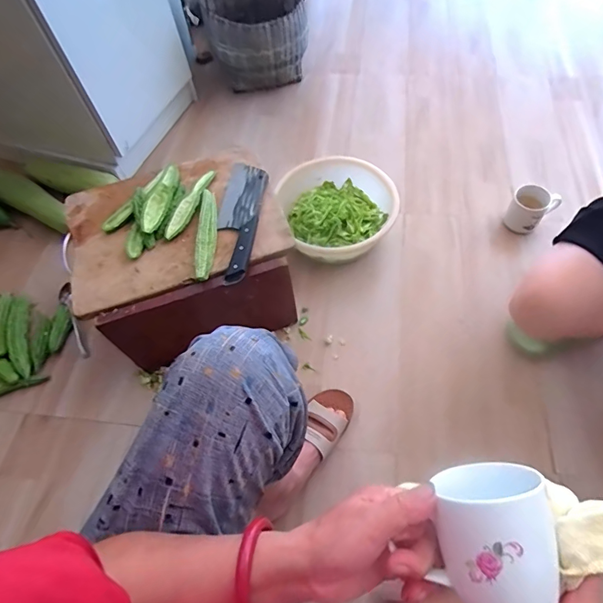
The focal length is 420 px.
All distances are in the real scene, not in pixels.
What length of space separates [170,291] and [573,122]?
1.191 meters

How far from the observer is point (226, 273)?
28.38 inches

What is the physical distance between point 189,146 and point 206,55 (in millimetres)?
332

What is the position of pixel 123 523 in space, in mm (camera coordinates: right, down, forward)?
(-165, 206, 394)

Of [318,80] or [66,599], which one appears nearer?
[66,599]

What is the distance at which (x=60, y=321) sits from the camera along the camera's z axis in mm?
937

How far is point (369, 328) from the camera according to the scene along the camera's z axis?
940 mm

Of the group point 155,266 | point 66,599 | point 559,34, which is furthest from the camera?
point 559,34

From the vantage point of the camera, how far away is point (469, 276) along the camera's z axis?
98.7 cm

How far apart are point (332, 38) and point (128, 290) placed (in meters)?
1.193

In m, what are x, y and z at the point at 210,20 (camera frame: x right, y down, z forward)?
(-0.249, -0.773, 1.166)

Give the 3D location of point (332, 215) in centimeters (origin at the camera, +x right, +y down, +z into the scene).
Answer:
(7.3, -20.0, 97.5)

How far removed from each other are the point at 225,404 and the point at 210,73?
1261mm

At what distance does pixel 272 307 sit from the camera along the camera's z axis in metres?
0.861

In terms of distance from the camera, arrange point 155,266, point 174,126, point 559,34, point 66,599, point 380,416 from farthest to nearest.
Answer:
point 559,34, point 174,126, point 380,416, point 155,266, point 66,599

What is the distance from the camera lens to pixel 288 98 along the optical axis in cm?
128.9

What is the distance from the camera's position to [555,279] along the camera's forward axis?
1.730ft

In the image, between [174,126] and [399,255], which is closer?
[399,255]

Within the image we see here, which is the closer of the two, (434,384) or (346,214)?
(434,384)

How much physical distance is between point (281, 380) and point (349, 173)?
2.480 feet

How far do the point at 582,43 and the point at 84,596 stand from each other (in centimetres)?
198.1

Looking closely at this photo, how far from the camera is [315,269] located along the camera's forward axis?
1009 mm

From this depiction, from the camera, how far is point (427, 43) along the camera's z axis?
4.579 ft
